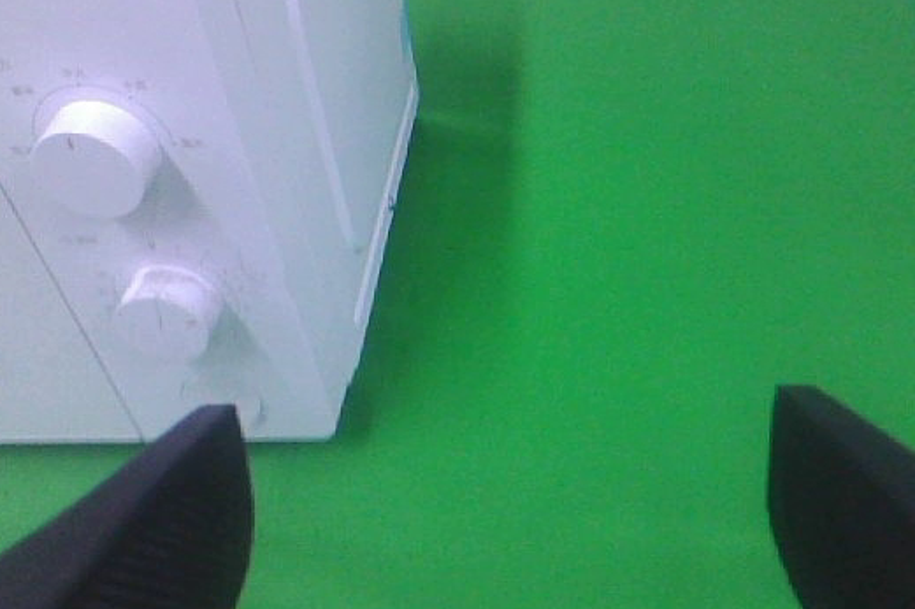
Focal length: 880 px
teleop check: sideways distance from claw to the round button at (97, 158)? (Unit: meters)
Left 0.123 m.
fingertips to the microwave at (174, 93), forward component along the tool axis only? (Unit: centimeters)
About 18.0 cm.
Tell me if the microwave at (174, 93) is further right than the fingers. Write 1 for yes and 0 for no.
0
